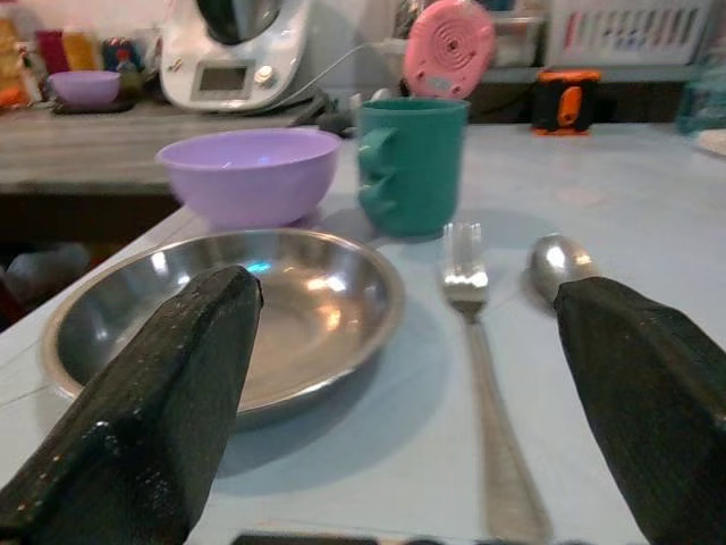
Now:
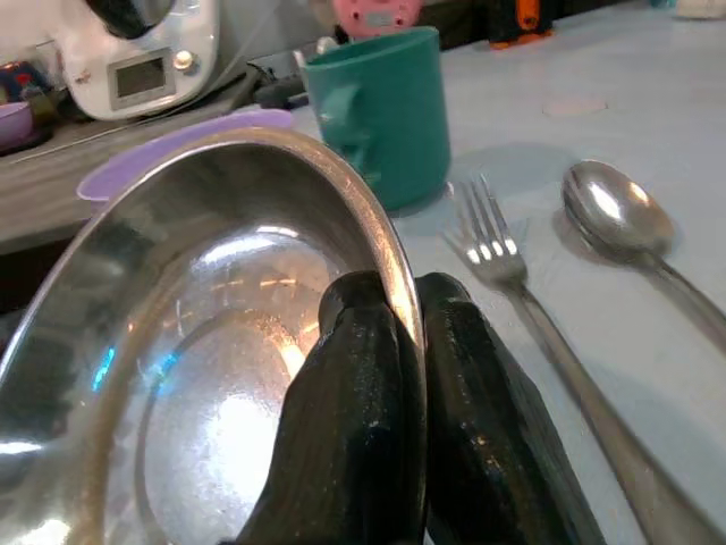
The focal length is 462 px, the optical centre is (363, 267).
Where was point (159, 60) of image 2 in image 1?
[243, 69]
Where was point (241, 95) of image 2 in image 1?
[304, 116]
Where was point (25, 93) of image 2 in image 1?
[120, 66]
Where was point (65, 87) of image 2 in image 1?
[155, 71]
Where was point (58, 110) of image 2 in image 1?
[143, 88]
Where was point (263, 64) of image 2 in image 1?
[331, 94]
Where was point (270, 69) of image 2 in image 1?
[335, 101]
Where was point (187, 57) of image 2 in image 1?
[268, 72]
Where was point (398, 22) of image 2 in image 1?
[456, 89]
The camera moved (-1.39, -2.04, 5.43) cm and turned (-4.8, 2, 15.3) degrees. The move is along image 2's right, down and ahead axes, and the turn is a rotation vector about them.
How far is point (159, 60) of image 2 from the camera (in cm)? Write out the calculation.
Match in image 1: (243, 69)
Lens distortion: small
With the camera's turn undone = (243, 69) rotated by (4.8, -2, -15.3) degrees = (165, 63)
Disparity in x = 165 - 159 = 6 px, too small to triangulate
Depth: about 75.0 cm
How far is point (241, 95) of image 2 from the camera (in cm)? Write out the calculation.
Match in image 1: (304, 116)
Lens distortion: small
With the camera's turn undone = (304, 116) rotated by (4.8, -2, -15.3) degrees = (241, 95)
Disparity in x = 241 - 241 = 0 px, too small to triangulate
Depth: about 79.6 cm
